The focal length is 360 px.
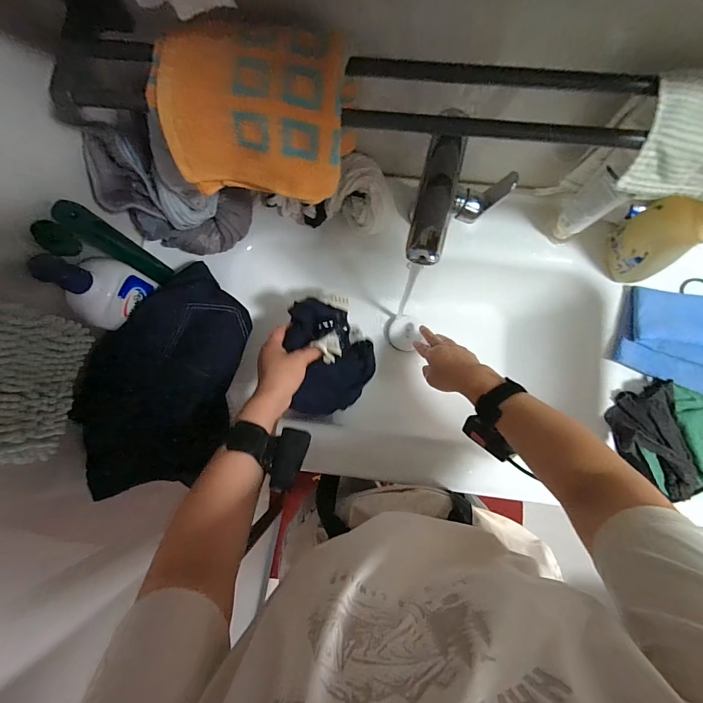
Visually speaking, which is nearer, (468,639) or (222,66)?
(468,639)

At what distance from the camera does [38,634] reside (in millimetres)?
470

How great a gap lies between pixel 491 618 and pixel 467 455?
1.209ft

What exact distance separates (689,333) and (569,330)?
0.14m

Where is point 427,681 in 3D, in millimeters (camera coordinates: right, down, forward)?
(42, 179, 195)

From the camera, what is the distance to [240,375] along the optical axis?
548 millimetres

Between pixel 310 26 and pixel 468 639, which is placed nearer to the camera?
pixel 468 639

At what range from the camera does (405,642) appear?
217 millimetres

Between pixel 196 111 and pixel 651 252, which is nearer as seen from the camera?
pixel 196 111

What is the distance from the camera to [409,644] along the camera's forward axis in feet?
0.71

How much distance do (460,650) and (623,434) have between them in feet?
1.41

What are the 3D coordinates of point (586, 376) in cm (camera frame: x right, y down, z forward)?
(35.2, 3.7, 53.6)

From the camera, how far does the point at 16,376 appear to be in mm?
340

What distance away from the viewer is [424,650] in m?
0.21

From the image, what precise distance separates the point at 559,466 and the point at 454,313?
15.00 inches

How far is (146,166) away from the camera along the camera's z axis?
1.507 feet

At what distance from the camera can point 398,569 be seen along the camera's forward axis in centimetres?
28.1

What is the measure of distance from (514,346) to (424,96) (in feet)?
1.37

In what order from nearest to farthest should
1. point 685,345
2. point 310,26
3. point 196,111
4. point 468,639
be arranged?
point 468,639 < point 310,26 < point 196,111 < point 685,345

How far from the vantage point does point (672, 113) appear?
0.984 feet

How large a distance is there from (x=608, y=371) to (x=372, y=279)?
0.40 m

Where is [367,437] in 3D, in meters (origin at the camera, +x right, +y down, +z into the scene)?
(0.028, 0.146, 0.609)

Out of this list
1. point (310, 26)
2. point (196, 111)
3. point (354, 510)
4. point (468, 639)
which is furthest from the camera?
point (354, 510)
